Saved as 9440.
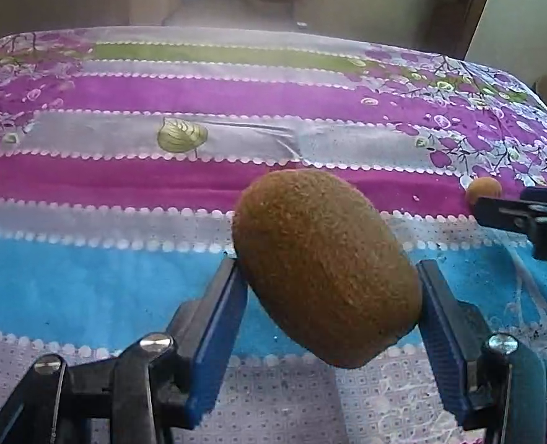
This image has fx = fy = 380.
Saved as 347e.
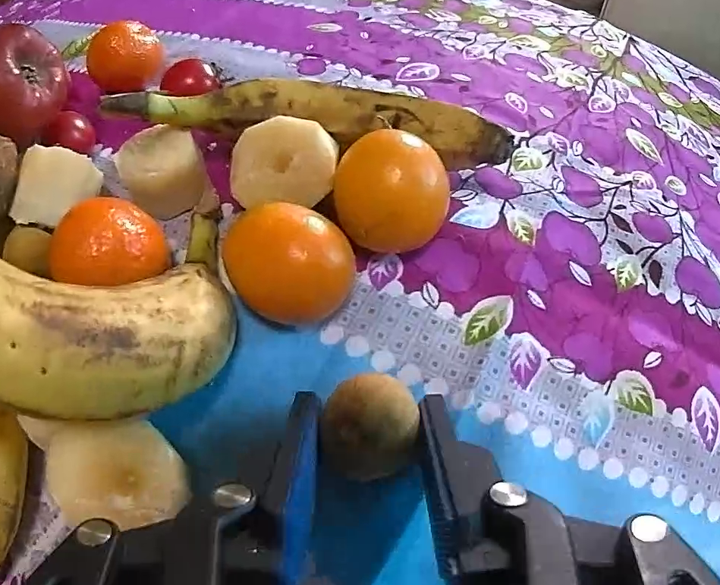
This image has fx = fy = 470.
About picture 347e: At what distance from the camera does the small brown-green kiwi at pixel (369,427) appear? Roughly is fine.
From the look of it, the small brown-green kiwi at pixel (369,427) is 11 centimeters from the camera.

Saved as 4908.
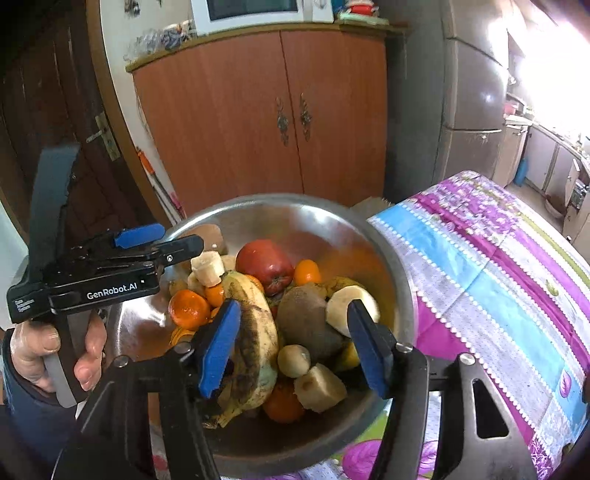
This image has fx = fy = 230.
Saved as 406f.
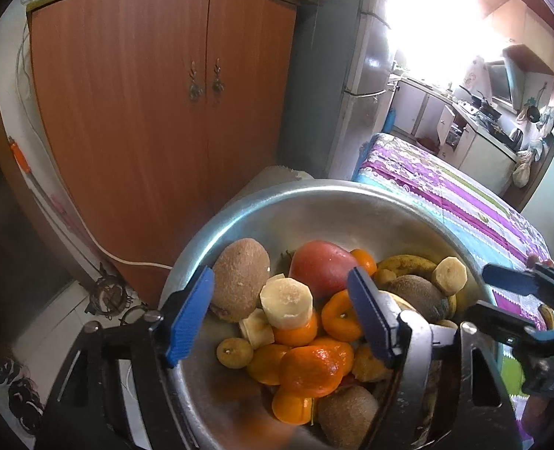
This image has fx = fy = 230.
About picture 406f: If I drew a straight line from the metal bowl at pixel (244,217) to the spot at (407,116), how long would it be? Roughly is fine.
The actual distance between the metal bowl at pixel (244,217) and the spot at (407,116) is close to 307 centimeters.

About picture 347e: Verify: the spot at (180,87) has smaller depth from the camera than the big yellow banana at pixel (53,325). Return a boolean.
False

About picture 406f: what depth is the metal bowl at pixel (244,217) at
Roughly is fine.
The metal bowl at pixel (244,217) lies at roughly 17 centimeters from the camera.

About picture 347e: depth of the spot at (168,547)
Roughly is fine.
The distance between the lens and the spot at (168,547) is 6 centimeters.

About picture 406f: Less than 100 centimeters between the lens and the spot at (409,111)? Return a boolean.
False

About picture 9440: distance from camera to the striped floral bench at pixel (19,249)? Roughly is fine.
The striped floral bench at pixel (19,249) appears at a camera distance of 17 centimeters.

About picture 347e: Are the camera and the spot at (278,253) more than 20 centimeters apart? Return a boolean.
False

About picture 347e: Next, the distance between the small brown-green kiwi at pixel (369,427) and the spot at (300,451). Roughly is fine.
From the small brown-green kiwi at pixel (369,427) to the spot at (300,451) it is 2 centimeters.

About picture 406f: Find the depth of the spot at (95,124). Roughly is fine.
The spot at (95,124) appears at a camera distance of 26 centimeters.

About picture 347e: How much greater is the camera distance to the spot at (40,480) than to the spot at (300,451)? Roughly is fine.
From the viewpoint, the spot at (40,480) is farther than the spot at (300,451) by approximately 2 centimeters.

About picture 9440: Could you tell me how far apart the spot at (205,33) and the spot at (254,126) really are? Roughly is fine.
The distance from the spot at (205,33) to the spot at (254,126) is 18 centimeters.

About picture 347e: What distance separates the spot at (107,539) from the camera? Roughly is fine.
In camera coordinates, the spot at (107,539) has a depth of 6 centimeters.

